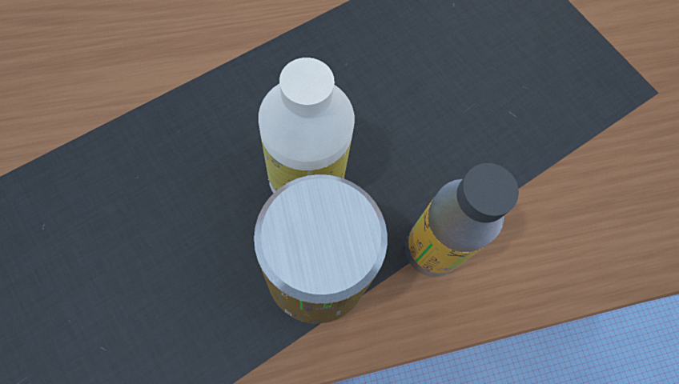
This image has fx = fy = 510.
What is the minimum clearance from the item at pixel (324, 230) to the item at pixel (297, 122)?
about 1.3 cm
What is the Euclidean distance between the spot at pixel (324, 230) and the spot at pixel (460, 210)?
about 7.6 cm
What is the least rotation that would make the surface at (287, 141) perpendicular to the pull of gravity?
about 58 deg
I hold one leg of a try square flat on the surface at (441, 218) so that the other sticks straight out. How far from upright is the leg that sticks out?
about 71 deg
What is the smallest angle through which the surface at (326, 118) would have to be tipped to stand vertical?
about 32 deg
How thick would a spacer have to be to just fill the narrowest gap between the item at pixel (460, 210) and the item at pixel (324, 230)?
about 3.3 cm
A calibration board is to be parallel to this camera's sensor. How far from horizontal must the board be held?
about 21 deg
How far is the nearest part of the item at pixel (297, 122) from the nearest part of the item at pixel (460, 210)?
about 6.3 cm
